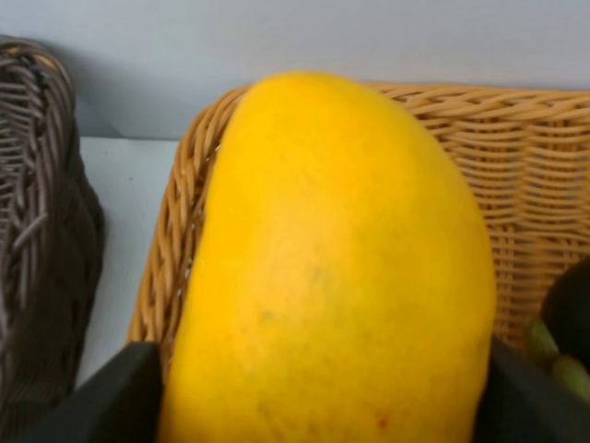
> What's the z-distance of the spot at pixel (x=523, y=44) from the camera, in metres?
About 0.228 metres
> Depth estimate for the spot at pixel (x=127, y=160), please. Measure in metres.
About 0.349 metres
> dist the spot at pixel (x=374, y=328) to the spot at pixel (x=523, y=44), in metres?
About 0.189 metres
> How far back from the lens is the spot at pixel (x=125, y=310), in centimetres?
About 31.1 centimetres
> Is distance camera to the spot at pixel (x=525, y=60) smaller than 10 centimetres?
No
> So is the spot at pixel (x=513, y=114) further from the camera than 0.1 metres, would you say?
Yes
